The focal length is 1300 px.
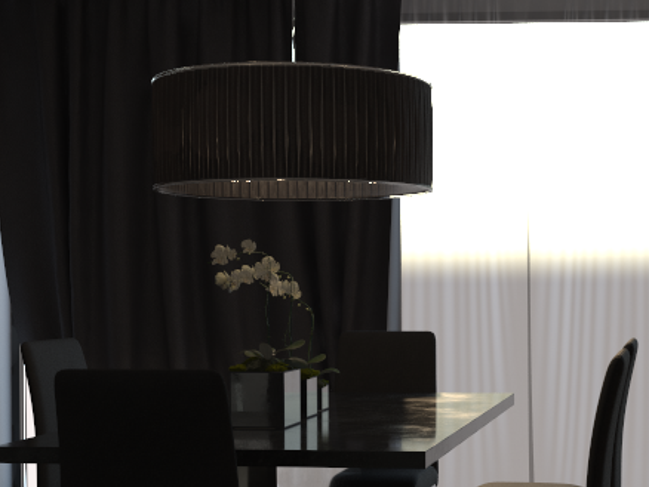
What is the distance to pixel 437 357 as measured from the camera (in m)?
6.42

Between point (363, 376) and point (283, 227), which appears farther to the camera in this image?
point (283, 227)

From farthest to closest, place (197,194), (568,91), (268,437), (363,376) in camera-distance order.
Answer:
(568,91) > (363,376) > (197,194) > (268,437)

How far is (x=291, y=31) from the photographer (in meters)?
6.49

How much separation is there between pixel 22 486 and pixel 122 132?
1.90 m

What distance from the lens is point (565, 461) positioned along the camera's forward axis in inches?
250

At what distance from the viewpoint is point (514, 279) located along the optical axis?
6394mm

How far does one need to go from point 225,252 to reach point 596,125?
3304 millimetres

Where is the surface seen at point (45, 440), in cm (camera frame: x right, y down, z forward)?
(-68, 49, 330)

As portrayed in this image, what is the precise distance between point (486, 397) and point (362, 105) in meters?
1.27

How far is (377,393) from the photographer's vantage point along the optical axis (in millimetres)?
4564

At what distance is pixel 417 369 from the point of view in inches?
190

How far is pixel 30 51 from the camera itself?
6.74 metres

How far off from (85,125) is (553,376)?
2598 millimetres

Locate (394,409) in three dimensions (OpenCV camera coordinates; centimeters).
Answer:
(21, 50, 395)

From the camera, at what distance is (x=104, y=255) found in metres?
6.49

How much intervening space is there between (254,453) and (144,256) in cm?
360

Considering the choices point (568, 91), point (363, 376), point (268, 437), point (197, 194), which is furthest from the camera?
point (568, 91)

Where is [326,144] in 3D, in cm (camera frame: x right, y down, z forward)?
(1, -26, 346)

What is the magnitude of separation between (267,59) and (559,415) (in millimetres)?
2239

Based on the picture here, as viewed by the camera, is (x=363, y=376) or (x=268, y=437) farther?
(x=363, y=376)

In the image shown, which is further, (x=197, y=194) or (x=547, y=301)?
(x=547, y=301)

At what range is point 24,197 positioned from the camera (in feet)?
22.1
